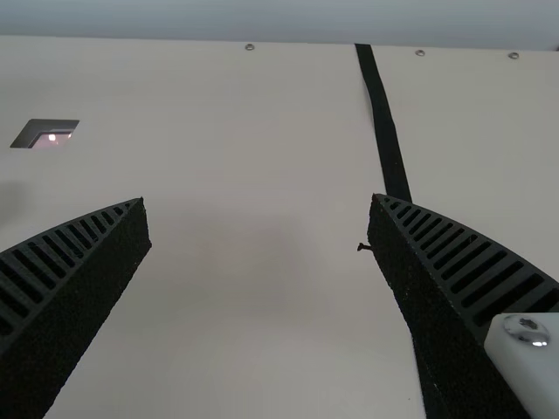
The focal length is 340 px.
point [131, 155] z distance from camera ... 38 cm
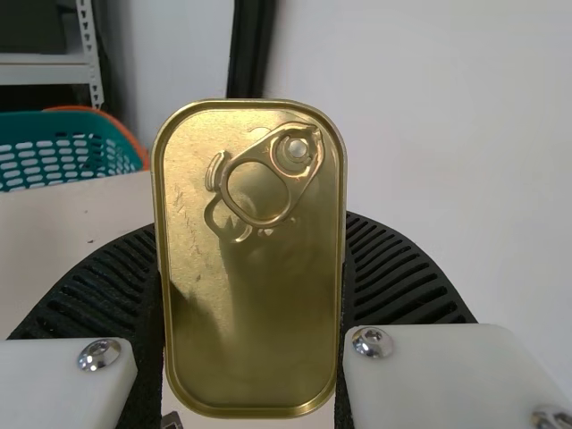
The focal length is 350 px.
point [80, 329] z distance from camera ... 7 cm
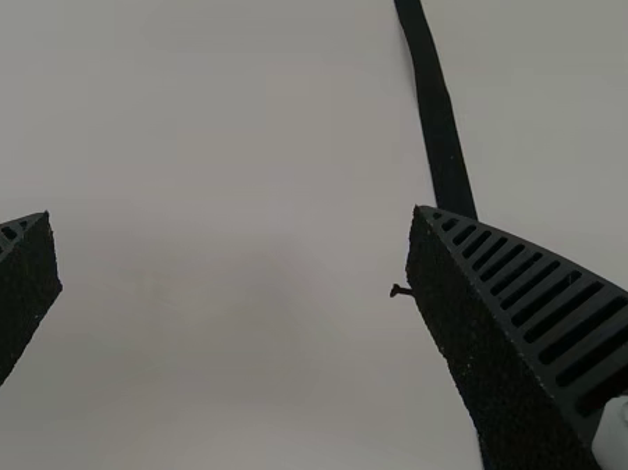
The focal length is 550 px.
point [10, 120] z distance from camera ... 38 cm
